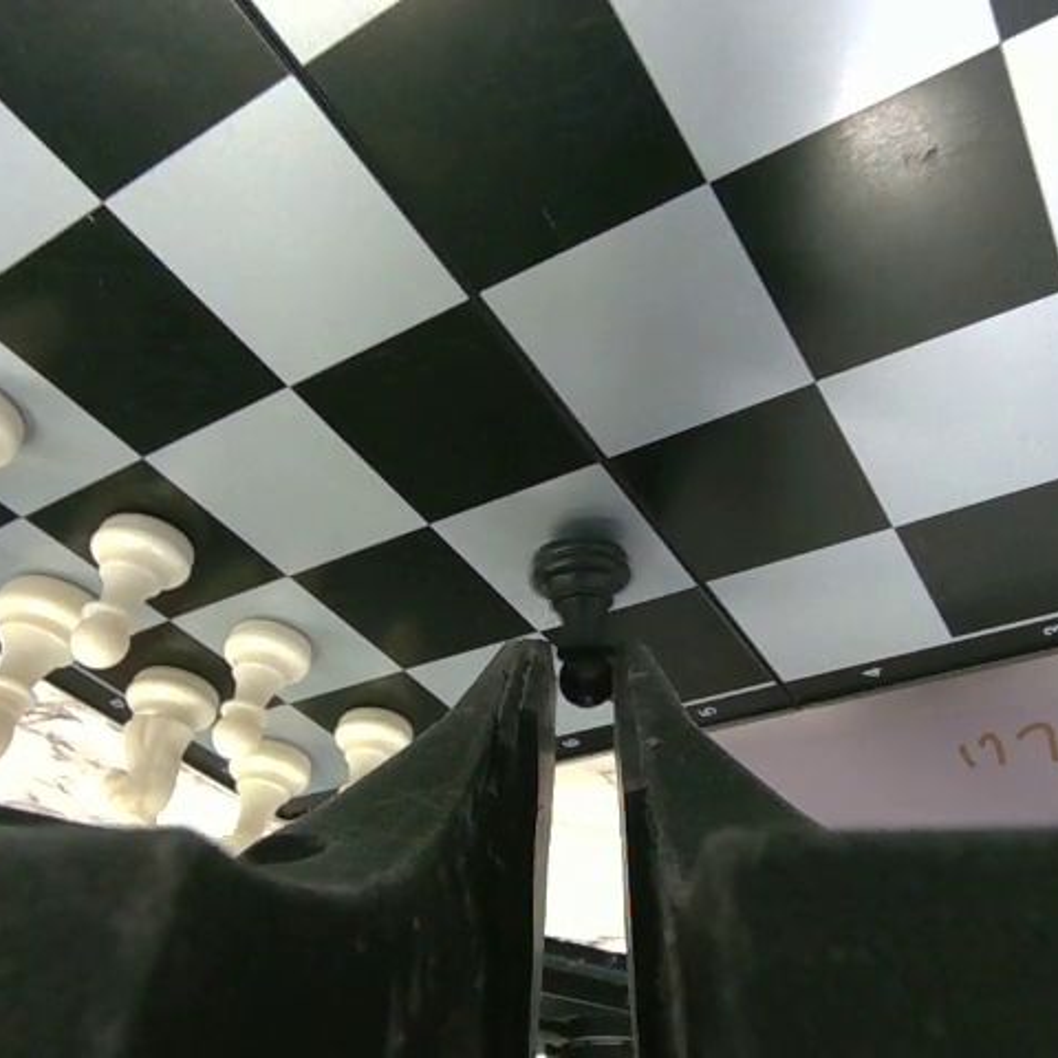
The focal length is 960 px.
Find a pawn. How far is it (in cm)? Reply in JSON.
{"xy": [139, 549], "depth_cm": 15.4}
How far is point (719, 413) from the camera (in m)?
0.13
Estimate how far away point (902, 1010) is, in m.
0.03
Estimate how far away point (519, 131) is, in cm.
10.3
